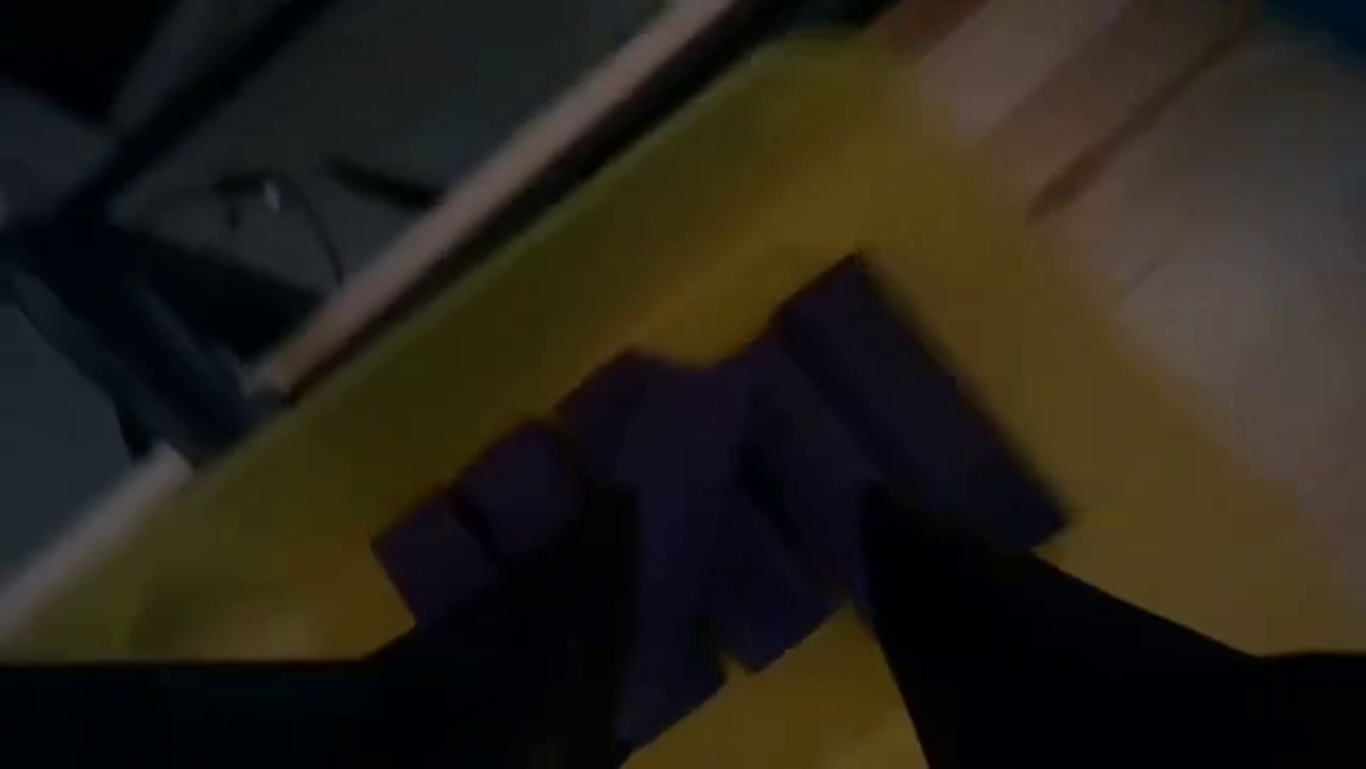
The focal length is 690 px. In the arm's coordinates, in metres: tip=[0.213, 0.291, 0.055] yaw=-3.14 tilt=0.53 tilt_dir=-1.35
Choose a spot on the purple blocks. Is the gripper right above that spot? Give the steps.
Purple blocks: pixel (726, 481)
Where the gripper would land: (757, 511)
Gap right in the image: about -0.005 m
Gap up in the image: about 0.005 m
Image right, in the arm's axes = (cos(yaw), sin(yaw)) = (cos(-3.14), sin(-3.14)) = (-1.000, -0.002)
Image up, in the arm's axes = (-sin(yaw), cos(yaw)) = (0.002, -1.000)
Move = gap right * image right + gap up * image up = -0.005 * (-1.000, -0.002) + 0.005 * (0.002, -1.000) = (0.005, -0.005) m
Target = tip + move = (0.213, 0.291) + (0.005, -0.005) = (0.218, 0.286) m
Distance to move = sqrt(0.005^2 + (-0.005)^2) = 0.007 m
Lined up (within 0.02 m)? 0.007 < 0.02, so yes
